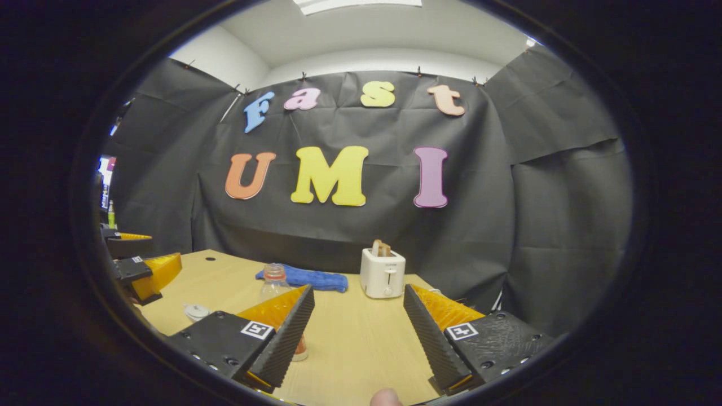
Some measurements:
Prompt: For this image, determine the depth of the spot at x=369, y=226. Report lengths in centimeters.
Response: roughly 75.5 cm

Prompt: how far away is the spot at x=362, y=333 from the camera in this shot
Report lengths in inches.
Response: roughly 13.0 in

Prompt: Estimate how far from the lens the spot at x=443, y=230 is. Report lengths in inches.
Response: roughly 27.9 in

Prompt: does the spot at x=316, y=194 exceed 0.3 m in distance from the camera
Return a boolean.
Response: true

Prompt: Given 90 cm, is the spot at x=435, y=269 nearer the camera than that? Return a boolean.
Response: true

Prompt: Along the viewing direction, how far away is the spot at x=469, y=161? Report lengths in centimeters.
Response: roughly 71.1 cm

